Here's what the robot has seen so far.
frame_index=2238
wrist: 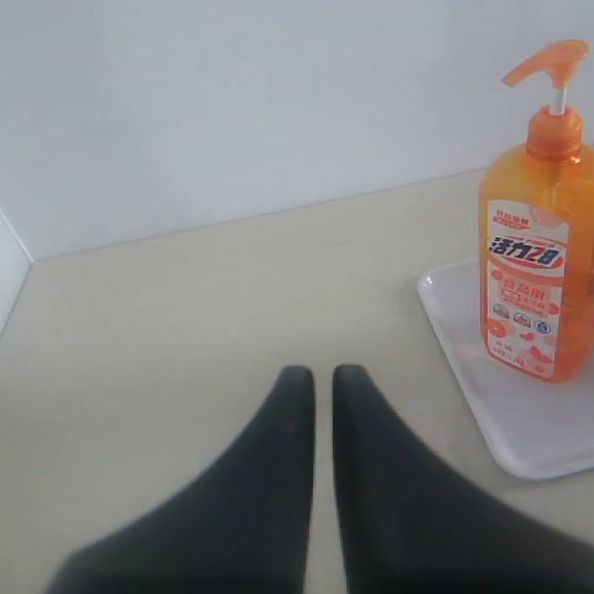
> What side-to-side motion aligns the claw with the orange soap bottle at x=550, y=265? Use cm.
Probably 16.4 centimetres to the right.
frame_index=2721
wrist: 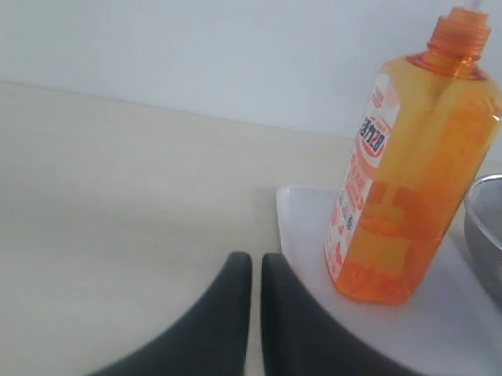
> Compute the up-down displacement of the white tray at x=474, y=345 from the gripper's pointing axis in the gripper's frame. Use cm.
You need 17.4 centimetres down.
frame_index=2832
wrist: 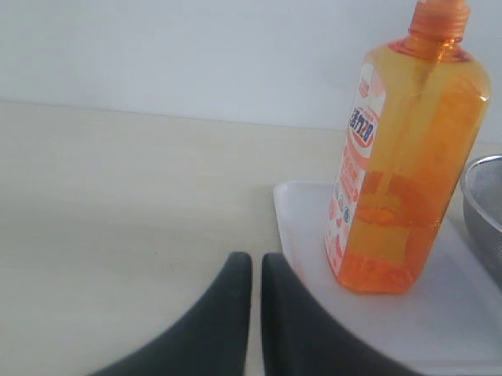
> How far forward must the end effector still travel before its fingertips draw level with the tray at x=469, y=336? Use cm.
17.5 centimetres more.
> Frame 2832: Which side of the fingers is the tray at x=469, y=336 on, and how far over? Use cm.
That's 16.4 centimetres to the right.
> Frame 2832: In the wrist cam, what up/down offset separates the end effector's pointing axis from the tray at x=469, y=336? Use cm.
I'd say 16.1 centimetres down.
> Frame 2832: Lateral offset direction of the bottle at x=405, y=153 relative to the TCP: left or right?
Pretty sure it's right.
